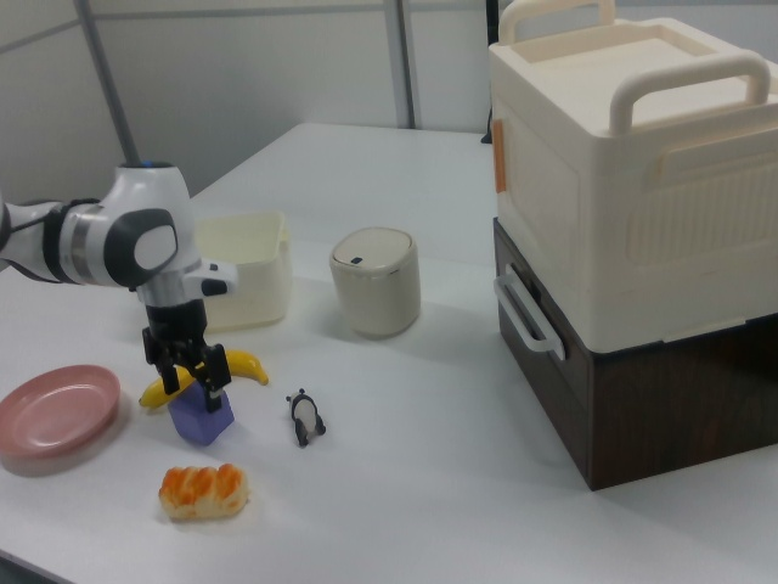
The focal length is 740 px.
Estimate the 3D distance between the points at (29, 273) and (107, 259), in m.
0.127
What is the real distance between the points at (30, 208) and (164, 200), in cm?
15.0
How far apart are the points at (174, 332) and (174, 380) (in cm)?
13.5
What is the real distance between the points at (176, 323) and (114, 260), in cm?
16.2
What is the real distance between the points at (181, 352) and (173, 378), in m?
0.095
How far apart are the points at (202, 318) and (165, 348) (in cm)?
7.0
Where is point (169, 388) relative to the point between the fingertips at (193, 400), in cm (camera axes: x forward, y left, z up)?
1.6, 4.0, 1.5
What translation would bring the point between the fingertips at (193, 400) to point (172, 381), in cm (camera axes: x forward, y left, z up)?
1.7, 3.6, 2.6
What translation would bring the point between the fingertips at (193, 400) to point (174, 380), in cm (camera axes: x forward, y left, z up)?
2.1, 3.4, 2.7
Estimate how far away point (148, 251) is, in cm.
85.3
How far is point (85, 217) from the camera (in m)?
0.840
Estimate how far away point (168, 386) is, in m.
1.071
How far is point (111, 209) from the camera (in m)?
0.842
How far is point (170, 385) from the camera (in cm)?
107.5
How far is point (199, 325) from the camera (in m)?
0.992
